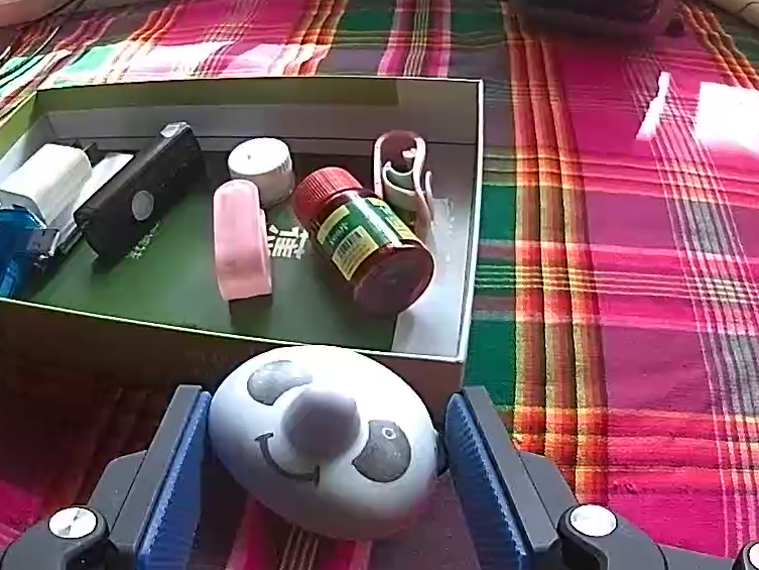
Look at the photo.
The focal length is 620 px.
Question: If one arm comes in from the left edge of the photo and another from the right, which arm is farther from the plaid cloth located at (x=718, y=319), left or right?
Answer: left

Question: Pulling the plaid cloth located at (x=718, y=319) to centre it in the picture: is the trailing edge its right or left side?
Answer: right

